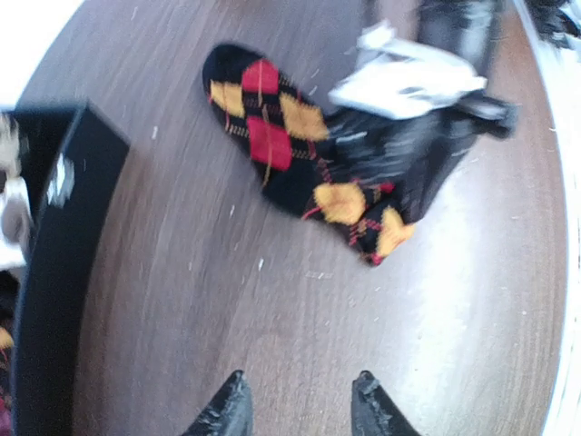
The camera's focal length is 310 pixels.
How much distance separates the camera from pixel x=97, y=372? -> Approx. 208 millimetres.
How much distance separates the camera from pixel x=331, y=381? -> Approx. 205 millimetres.
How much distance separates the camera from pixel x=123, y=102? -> Approx. 270 millimetres.
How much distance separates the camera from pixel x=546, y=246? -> Approx. 221 millimetres.
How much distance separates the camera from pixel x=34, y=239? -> Approx. 157 millimetres.
